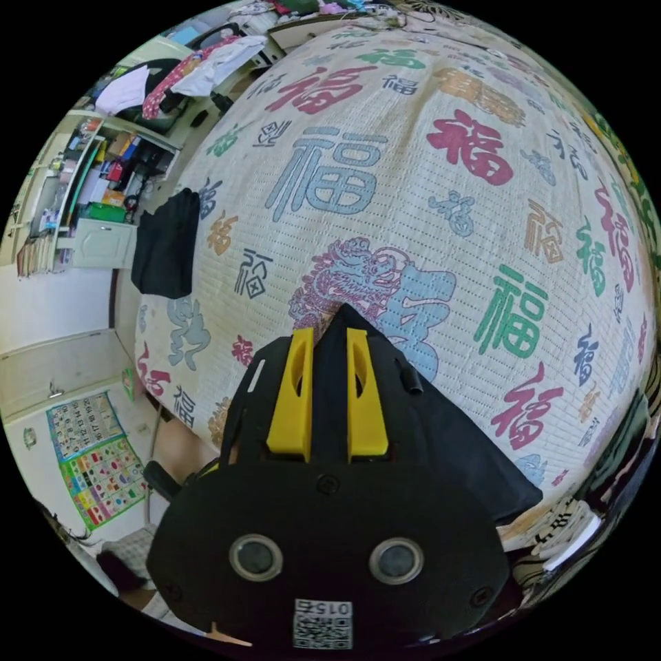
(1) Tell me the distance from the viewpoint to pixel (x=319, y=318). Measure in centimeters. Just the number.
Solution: 22.1
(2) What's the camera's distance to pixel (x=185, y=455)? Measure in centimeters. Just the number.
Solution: 30.5
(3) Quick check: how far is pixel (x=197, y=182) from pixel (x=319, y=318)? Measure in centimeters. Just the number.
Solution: 37.3
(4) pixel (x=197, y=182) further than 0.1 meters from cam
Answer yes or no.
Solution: yes
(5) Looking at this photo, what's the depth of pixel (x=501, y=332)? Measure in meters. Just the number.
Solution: 0.162
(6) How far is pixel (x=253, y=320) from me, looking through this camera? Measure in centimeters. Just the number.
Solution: 24.8
